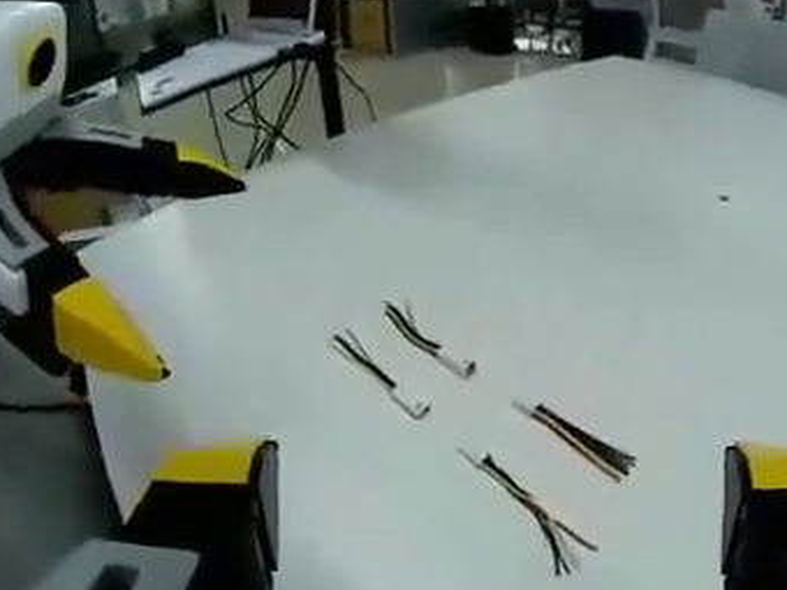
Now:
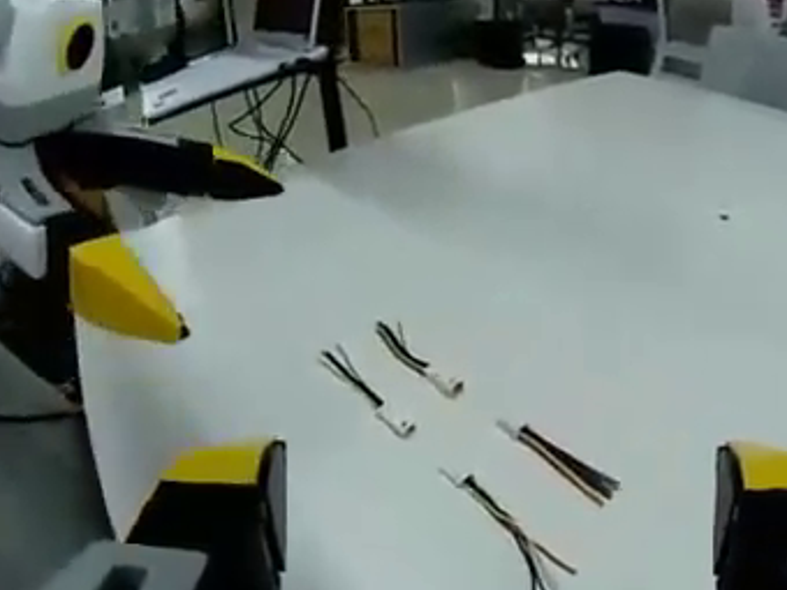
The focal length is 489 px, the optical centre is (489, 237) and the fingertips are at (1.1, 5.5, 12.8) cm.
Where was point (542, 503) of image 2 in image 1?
[560, 481]
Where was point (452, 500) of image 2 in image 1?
[470, 481]
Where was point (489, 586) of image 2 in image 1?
[505, 568]
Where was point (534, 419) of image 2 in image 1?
[546, 399]
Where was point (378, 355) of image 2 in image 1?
[389, 337]
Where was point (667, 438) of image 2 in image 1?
[676, 422]
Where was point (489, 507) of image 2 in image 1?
[508, 486]
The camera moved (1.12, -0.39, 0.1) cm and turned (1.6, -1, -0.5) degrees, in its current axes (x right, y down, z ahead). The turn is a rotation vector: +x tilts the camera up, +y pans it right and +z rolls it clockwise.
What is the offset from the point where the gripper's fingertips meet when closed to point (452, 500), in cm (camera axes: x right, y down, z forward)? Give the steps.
In image 1: (470, 481)
Lens distortion: too large to triangulate
Estimated depth ≈ 23.1 cm
Right of the camera ≈ -1.9 cm
Down from the camera ≈ 13.9 cm
Offset = (right, down, depth) - fingertips = (-1.9, 13.9, 23.1) - (1.1, 5.5, 12.8) = (-3.0, 8.4, 10.3) cm
Would the fingertips close on that exact spot? no
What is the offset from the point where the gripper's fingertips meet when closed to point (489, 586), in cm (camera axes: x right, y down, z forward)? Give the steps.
In image 1: (505, 568)
Lens distortion: too large to triangulate
Estimated depth ≈ 18.7 cm
Right of the camera ≈ 0.0 cm
Down from the camera ≈ 16.4 cm
Offset = (right, down, depth) - fingertips = (0.0, 16.4, 18.7) - (1.1, 5.5, 12.8) = (-1.1, 10.9, 5.9) cm
Would the fingertips close on that exact spot? no
